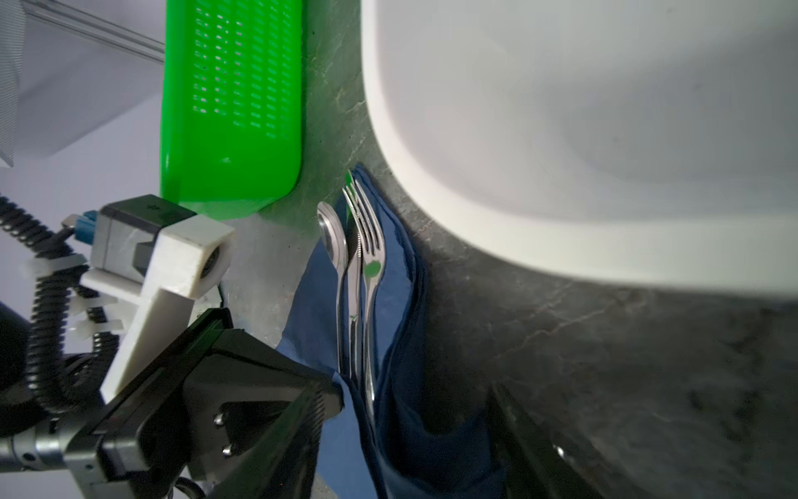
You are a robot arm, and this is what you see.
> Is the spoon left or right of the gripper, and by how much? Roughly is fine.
left 5 cm
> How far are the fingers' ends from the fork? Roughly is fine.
9 cm
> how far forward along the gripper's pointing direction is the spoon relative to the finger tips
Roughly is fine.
11 cm
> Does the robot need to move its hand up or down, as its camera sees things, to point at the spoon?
up
